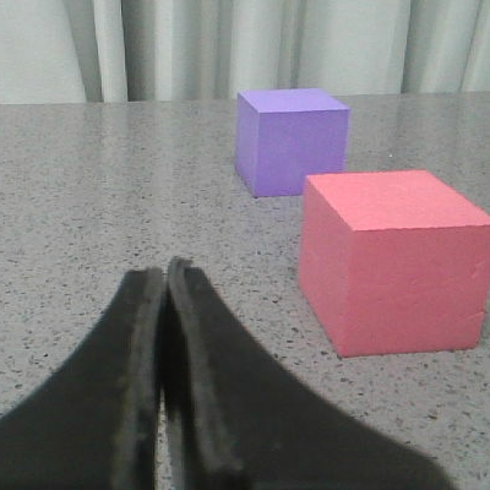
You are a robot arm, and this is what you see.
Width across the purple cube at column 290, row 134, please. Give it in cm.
7.7 cm
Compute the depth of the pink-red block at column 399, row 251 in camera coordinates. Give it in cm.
That's 23.6 cm.
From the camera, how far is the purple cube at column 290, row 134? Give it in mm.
Its depth is about 392 mm.
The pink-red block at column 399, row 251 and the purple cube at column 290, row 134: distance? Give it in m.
Around 0.166 m, point to point.
